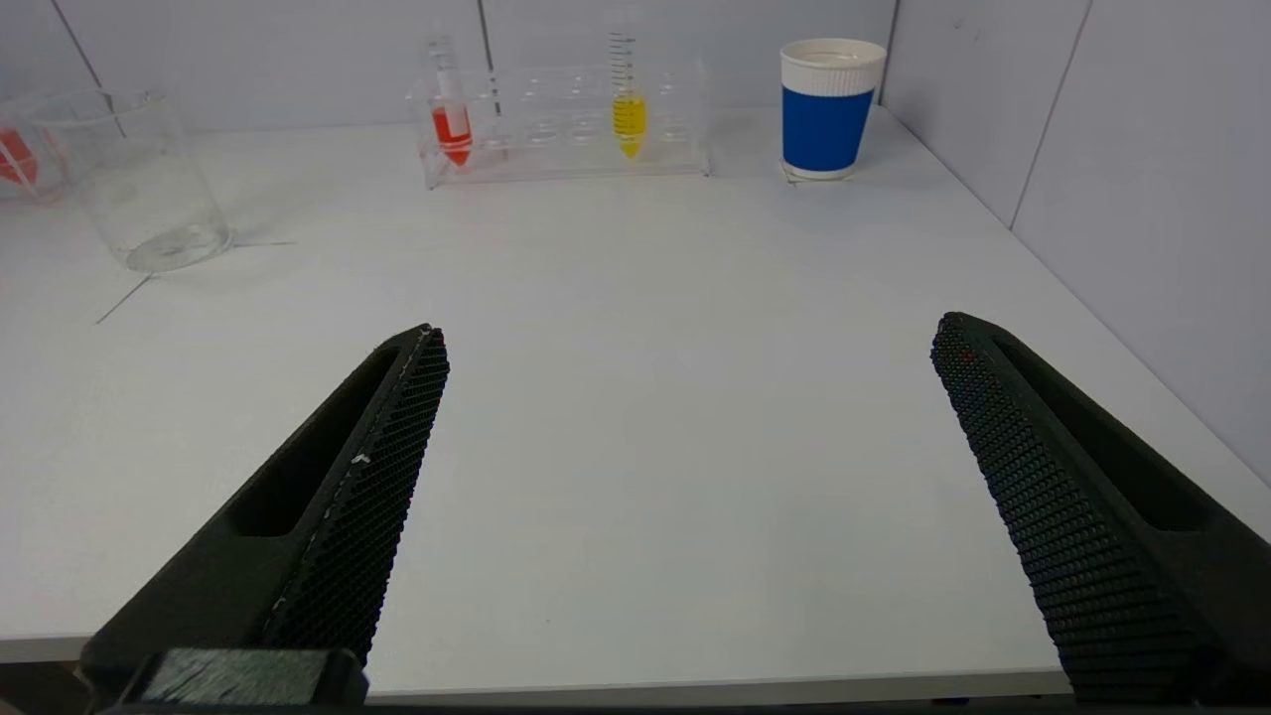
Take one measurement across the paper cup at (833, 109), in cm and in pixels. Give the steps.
Real span ≈ 6.3 cm
Edges: (782, 109), (868, 109)
Span in pixels = 868 - 782 = 86 px
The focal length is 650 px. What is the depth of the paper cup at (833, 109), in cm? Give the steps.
Depth = focal length * real span / span in pixels = 650 * 6.3 / 86 = 47.6 cm
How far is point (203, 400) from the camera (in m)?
0.333
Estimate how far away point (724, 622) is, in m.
0.226
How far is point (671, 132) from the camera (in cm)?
53.3
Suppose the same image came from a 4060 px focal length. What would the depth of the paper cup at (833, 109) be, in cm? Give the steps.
Depth = focal length * real span / span in pixels = 4060 * 6.3 / 86 = 297.4 cm
